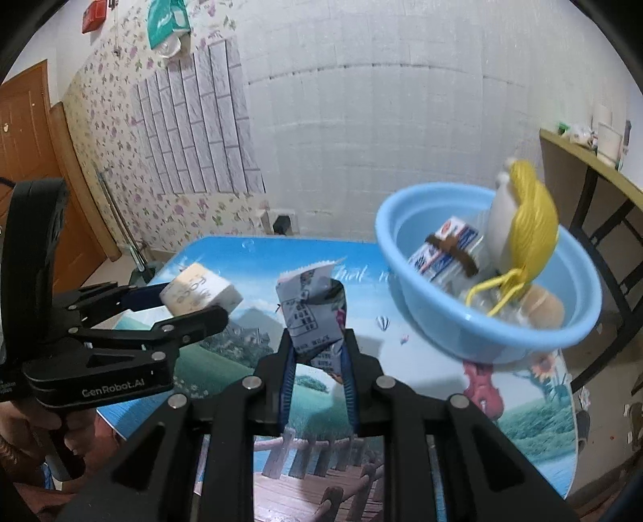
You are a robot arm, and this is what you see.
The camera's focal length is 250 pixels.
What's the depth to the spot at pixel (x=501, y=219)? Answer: 0.134 m.
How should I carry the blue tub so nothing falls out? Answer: Keep it level, with both hands
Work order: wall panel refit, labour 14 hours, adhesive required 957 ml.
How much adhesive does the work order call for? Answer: 957 ml
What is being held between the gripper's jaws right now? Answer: A crumpled, printed packet
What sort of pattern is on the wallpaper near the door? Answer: Small flowers on a pale background
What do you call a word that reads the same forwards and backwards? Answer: A palindrome
